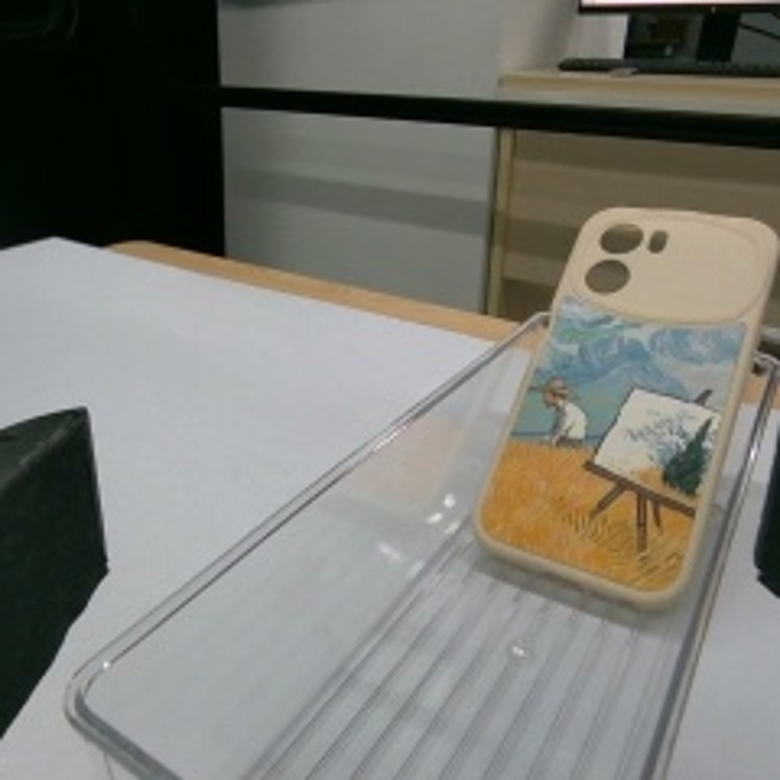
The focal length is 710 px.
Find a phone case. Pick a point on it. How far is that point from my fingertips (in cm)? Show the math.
Where the fingertips would meet: at (421, 430), depth ≈ 11.2 cm
Phone case: at (622, 417), depth ≈ 26.9 cm
Ahead = object depth - fingertip depth = 26.9 - 11.2 = 15.7 cm
Right of the fingertips ≈ 8.9 cm
Down from the fingertips ≈ 0.5 cm
Total distance = √(ahead² + right² + down²) = √(15.7² + 8.9² + 0.5²) = 18.1 cm
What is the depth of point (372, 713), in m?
0.21
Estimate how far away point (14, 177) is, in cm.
149.9
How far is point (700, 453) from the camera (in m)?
0.25
